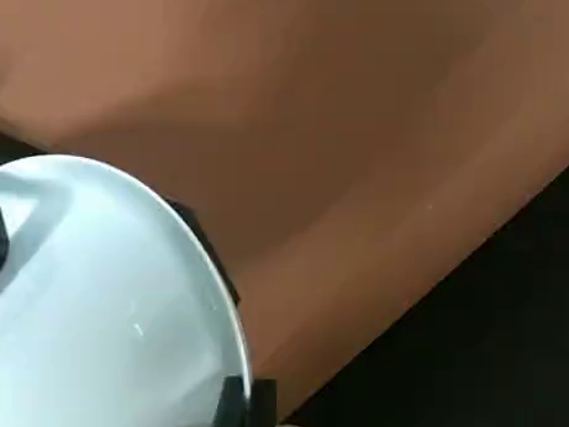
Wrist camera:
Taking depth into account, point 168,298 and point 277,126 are 157mm apart.
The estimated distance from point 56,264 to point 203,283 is 57mm.
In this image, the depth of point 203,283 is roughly 159mm.
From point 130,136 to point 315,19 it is 115mm.
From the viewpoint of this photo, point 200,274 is 159mm away.
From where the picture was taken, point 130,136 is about 249mm away.
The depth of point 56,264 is 170mm.
